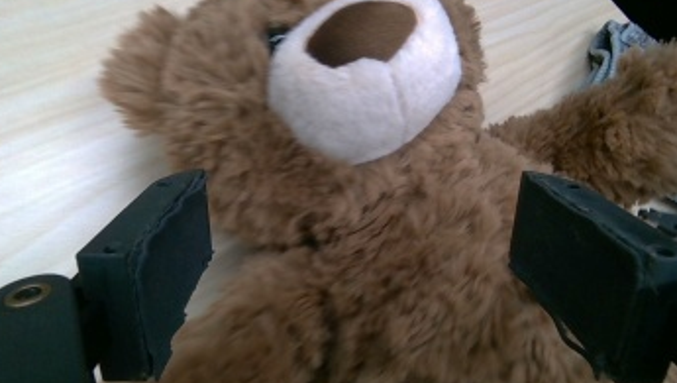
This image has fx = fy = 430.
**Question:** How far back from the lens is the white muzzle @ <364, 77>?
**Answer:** Maybe 14 cm.

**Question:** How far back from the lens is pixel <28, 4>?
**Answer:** Maybe 22 cm.

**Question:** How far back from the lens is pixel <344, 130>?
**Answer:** Maybe 15 cm.

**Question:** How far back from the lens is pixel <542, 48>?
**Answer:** Maybe 33 cm.

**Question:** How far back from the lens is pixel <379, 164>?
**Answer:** Maybe 16 cm.

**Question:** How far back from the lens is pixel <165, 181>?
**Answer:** Maybe 9 cm.

